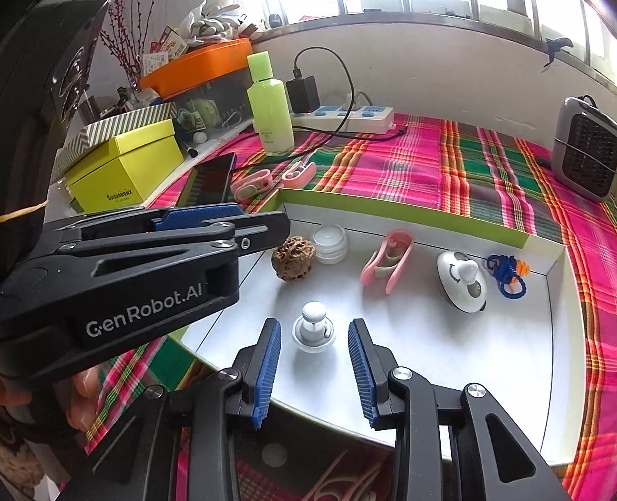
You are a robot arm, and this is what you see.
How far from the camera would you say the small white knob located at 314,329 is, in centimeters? Roughly 13.2 centimeters from the viewpoint.
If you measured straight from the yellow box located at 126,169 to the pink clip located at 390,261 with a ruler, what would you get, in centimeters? Looks like 40.9 centimeters.
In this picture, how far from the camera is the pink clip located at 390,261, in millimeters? About 163 millimeters from the camera.
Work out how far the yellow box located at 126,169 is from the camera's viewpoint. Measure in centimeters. Looks like 31.6 centimeters.
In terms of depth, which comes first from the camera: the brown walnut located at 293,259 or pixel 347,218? The nearer one is the brown walnut located at 293,259.
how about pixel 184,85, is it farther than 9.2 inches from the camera Yes
